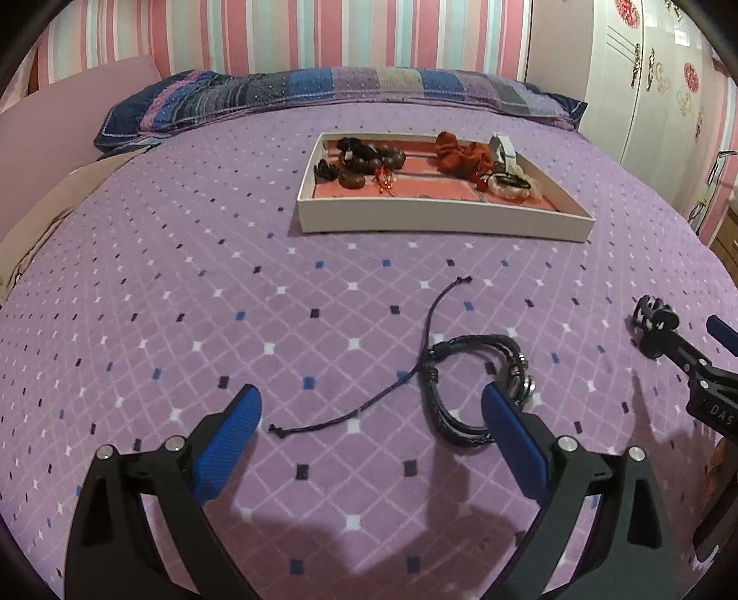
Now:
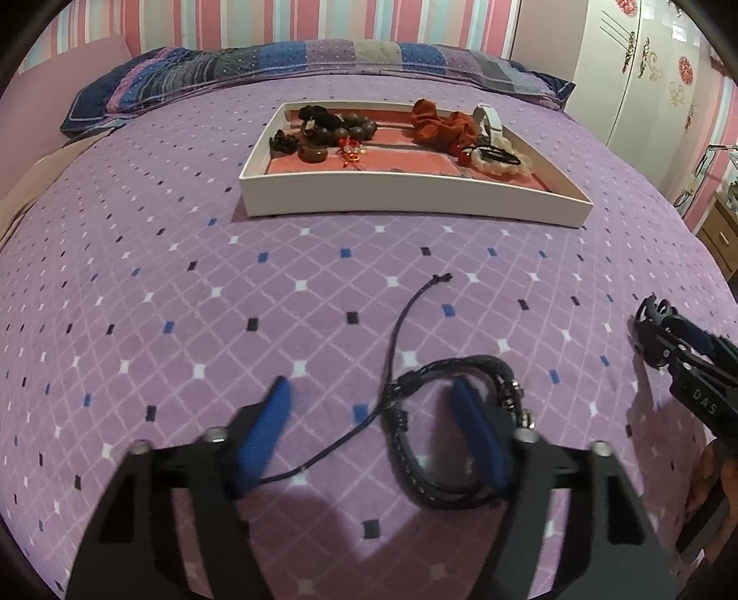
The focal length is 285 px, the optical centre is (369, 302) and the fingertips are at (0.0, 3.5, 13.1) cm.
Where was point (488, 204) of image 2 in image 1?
[502, 224]
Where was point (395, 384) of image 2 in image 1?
[430, 349]
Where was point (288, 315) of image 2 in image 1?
[343, 307]
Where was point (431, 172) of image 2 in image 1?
[454, 198]
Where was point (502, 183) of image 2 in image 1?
[515, 205]
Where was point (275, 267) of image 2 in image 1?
[330, 272]
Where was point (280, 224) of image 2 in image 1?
[330, 239]
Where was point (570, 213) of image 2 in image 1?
[575, 229]
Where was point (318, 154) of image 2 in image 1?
[357, 182]
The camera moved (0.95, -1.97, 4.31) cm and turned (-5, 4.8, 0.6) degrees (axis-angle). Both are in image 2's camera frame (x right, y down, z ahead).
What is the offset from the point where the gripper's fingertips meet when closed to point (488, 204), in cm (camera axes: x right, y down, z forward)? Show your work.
Same point in image 1: (502, 224)
Lens distortion: too large to triangulate
Estimated depth: about 21.2 cm
Right of the camera: about 9.9 cm
Down from the camera: about -8.2 cm
Offset = (right, down, depth) - fingertips = (9.9, -8.2, 21.2) - (0.0, 3.5, 13.1) = (9.9, -11.7, 8.1) cm
If I closed now, would that point be between the fingertips? no
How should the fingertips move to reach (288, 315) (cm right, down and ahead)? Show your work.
Same point in image 1: (343, 307)
Lens distortion: small
Without the rotation = (343, 307) rotated by (5, -4.8, -0.6) degrees = (319, 282)
Shift in y = 282 - 315 = -33 px
Pixels from centre = 282 - 302 = -20 px
Depth = (focal length * move down - pixels from centre * move ahead) / shift = (285 * (-1.97) - (-20) * 4.31) / (-33) = (-561.45 - (-86.2)) / (-33) = -475.25 / (-33) = 14.4 cm
Right of the camera = (x - centre x) * depth / focal length = (288 - 369) * 14.4 / 285 = -4.1 cm
Down from the camera = (y - centre y) * depth / focal length = (315 - 302) * 14.4 / 285 = 0.7 cm
Offset = (right, down, depth) - fingertips = (-4.1, 0.7, 14.4) - (0.0, 3.5, 13.1) = (-4.1, -2.8, 1.3) cm
If I closed now, would that point be between the fingertips? no
